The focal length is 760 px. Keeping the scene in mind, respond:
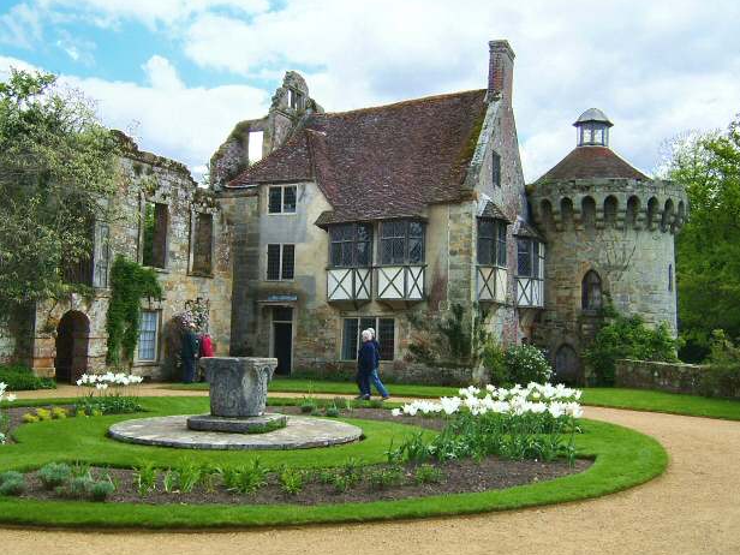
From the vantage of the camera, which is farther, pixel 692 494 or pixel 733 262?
pixel 733 262

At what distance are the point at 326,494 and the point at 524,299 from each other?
22.6 meters

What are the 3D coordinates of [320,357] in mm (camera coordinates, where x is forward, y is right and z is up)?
(28754, -1877, -3008)

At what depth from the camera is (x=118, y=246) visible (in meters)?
24.9

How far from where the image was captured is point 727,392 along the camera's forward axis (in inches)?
856

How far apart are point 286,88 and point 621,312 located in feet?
56.2

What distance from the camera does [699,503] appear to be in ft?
28.7

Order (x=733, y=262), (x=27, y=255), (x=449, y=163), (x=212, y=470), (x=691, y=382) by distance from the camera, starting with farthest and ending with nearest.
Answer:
1. (x=733, y=262)
2. (x=449, y=163)
3. (x=691, y=382)
4. (x=27, y=255)
5. (x=212, y=470)

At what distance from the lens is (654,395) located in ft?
74.7

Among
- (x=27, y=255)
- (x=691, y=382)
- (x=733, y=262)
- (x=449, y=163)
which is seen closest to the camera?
(x=27, y=255)

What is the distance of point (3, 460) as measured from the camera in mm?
9765

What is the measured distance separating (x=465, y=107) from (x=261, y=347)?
12365 millimetres

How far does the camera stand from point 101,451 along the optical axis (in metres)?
10.6

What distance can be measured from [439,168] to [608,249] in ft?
27.4

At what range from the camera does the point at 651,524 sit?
7781mm

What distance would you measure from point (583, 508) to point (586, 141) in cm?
2901

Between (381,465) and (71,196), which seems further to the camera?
(71,196)

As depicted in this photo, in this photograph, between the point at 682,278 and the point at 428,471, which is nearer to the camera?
the point at 428,471

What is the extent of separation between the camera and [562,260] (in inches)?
1254

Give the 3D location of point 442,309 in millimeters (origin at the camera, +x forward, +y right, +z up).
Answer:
(26547, 2522, -1105)

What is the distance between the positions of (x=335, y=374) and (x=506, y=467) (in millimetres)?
18288

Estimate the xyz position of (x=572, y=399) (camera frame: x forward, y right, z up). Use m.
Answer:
(19.46, 5.15, -3.10)

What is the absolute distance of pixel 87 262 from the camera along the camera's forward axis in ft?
78.9
